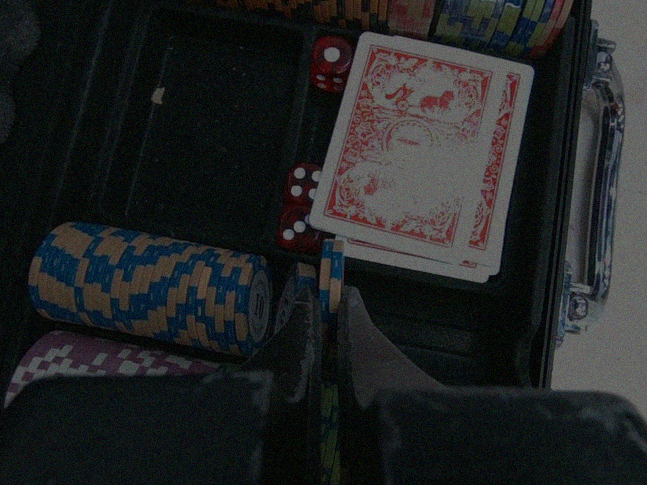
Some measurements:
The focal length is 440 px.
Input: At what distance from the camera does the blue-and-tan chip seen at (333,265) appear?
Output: 0.136 m
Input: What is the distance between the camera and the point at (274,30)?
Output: 0.192 m
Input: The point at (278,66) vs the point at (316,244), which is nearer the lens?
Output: the point at (316,244)
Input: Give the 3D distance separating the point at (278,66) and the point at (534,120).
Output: 0.116 m
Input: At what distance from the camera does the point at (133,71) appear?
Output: 0.189 m
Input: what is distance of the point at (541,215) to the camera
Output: 0.162 m
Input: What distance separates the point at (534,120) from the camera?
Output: 0.179 m
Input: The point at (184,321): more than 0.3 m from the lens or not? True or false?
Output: false
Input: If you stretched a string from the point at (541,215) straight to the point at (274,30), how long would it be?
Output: 0.136 m
